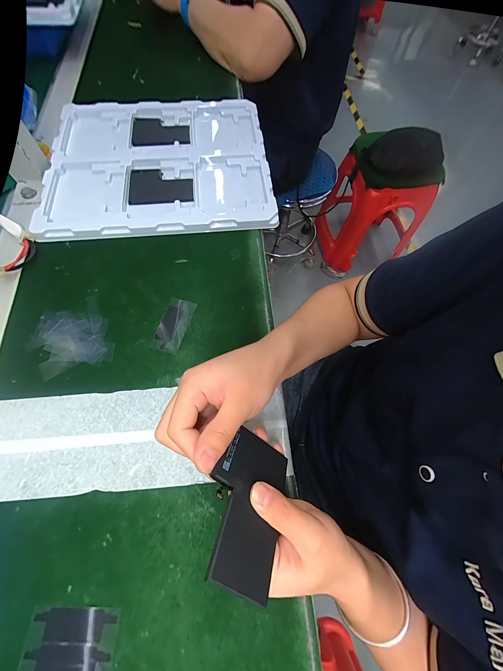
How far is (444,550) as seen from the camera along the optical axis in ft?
0.632

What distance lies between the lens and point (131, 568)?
21.5 cm

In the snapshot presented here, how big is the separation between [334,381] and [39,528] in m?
0.359

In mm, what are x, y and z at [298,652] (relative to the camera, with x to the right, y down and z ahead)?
(36, 241, 199)

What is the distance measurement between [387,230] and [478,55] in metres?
1.509

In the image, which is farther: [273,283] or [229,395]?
[273,283]

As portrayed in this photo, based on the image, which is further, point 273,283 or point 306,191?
point 273,283

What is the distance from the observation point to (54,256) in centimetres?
33.2

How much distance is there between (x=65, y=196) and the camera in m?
0.360

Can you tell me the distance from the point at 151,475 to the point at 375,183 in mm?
983

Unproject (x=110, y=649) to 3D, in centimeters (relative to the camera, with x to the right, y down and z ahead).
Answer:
(-10.7, 23.7, 19.8)

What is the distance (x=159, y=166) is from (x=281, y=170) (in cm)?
53.9

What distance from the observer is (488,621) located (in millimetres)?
170

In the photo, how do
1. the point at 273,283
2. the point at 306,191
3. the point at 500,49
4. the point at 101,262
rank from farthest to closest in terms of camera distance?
the point at 500,49 > the point at 273,283 > the point at 306,191 > the point at 101,262

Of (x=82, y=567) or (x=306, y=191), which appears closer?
(x=82, y=567)

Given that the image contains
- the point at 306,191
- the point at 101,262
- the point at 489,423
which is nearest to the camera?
the point at 489,423

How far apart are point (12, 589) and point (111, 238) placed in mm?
357

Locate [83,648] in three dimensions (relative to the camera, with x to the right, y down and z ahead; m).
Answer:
(-0.127, 0.236, 0.197)

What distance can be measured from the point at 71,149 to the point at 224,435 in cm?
48.2

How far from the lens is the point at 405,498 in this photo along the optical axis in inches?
8.87

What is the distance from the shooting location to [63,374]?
0.907 feet

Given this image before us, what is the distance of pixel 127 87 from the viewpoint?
1.571ft

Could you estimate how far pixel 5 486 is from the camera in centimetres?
23.5
